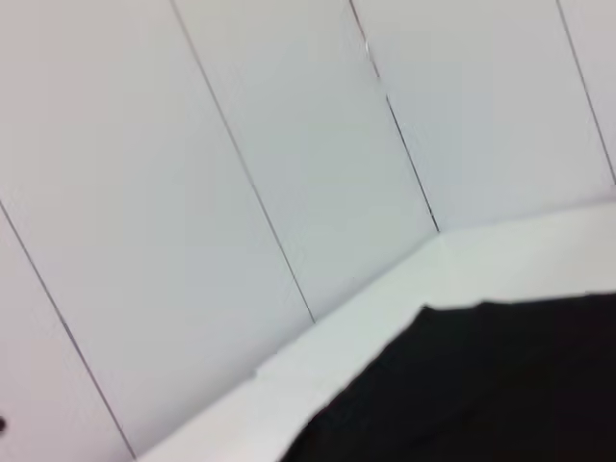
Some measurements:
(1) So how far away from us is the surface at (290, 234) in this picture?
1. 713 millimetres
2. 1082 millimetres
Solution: 2
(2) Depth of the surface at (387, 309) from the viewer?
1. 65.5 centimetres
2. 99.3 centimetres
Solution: 2
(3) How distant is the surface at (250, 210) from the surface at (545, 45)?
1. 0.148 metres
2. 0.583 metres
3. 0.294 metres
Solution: 2
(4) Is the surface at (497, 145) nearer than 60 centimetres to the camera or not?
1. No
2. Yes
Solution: 1
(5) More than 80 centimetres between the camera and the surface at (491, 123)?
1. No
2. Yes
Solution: 2
